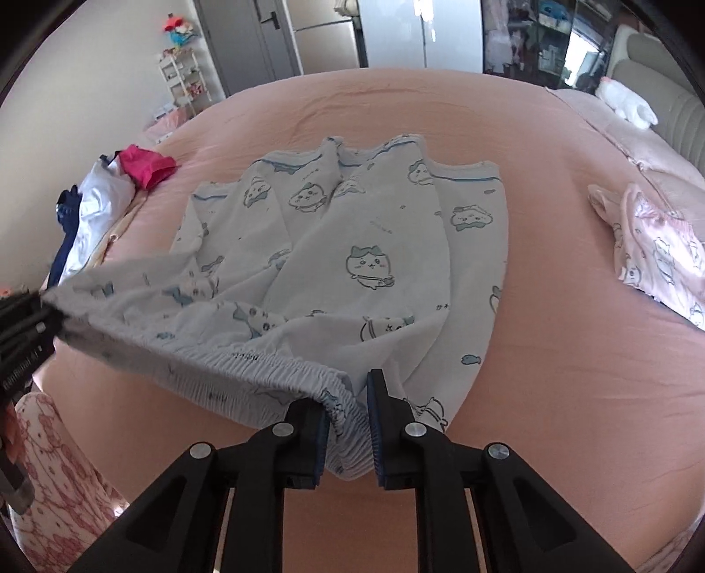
Query: How much distance separates the camera from pixel 319,414? No need to be exact. Say it as you would aloud.
Result: Eighty-eight millimetres
Query: Does the camera see the bed seen at 551,353 at a greater distance than pixel 347,232?
Result: No
Query: Measure the straight-line distance from the bed seen at 551,353 to the pants seen at 353,247. No need to be exact. Say it as you would aloud.
Result: One hundred sixty-five millimetres
Query: camera to pixel 289,187 distance pls
No need to be exact. Say it as you would aloud.
Result: Two hundred sixty-eight millimetres
Query: nearer the camera? the pants seen at 353,247 or pixel 278,173
Result: The pants seen at 353,247
Query: Pixel 542,372 closer than 100 millimetres to the lens?
Result: No
Query: How far apart, point to point, are pixel 508,176 and pixel 319,414? No need to be exact. Say it as you would aloud.
Result: Three hundred twenty-eight millimetres
Query: How far is pixel 542,372 from pixel 347,232? No need to be exact. Say it as you would aloud.
Result: One hundred seventy-seven millimetres
